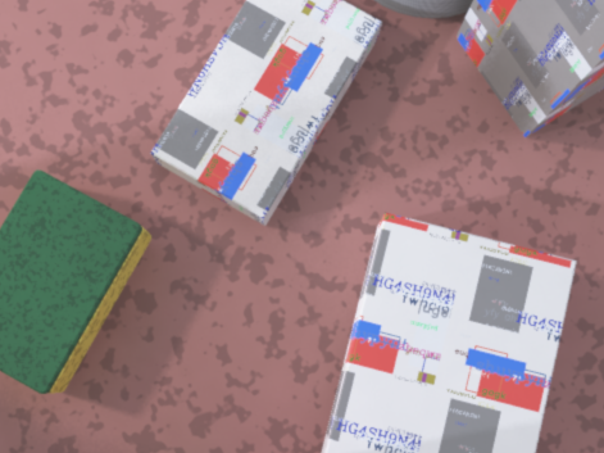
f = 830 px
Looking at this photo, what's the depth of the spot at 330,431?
38.0 centimetres.

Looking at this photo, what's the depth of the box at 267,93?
42.0 centimetres.

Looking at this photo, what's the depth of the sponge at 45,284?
39.2 centimetres.

